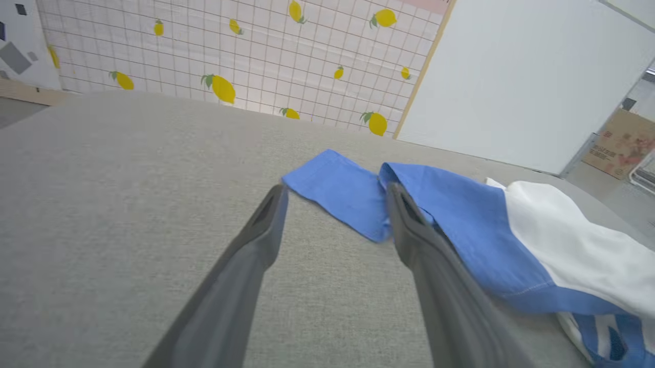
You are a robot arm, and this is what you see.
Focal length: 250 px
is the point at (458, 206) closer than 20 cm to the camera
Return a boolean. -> false
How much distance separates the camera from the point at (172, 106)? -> 38.0 cm
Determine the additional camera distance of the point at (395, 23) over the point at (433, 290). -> 73.6 cm
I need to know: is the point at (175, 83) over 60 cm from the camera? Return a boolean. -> true
